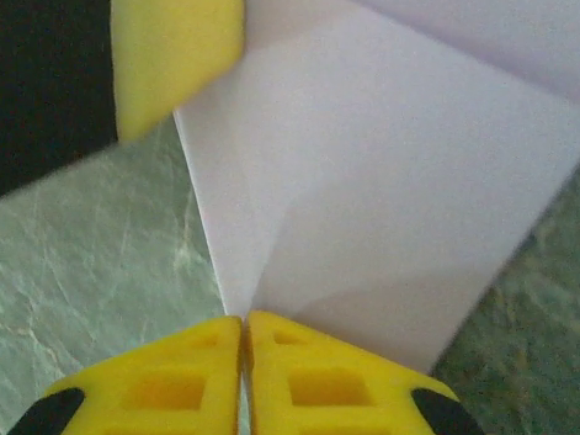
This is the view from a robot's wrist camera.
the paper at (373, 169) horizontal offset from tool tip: 0.8 inches to the right
